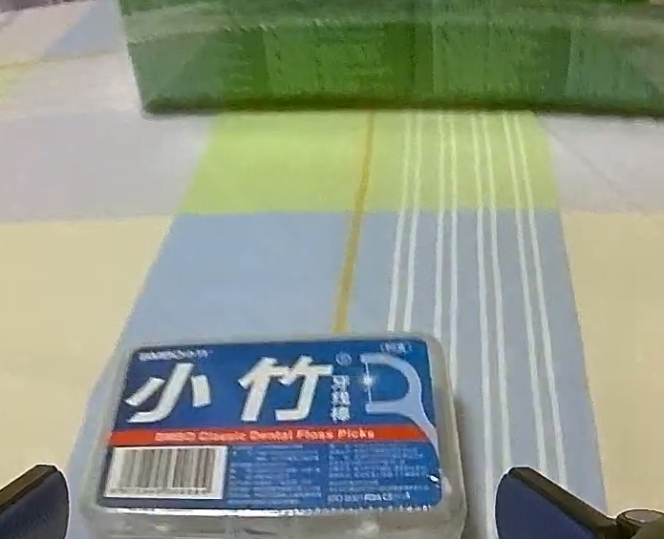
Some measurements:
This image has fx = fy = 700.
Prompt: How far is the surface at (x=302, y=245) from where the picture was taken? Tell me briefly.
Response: 25.1 cm from the camera.

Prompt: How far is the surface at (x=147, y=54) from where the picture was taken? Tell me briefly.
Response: 31.0 cm from the camera.

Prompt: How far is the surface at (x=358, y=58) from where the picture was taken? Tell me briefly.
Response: 30.2 cm from the camera.

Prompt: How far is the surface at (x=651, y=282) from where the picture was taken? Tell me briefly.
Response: 22.6 cm from the camera.

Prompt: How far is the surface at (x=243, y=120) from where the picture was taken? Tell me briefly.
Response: 32.2 cm from the camera.

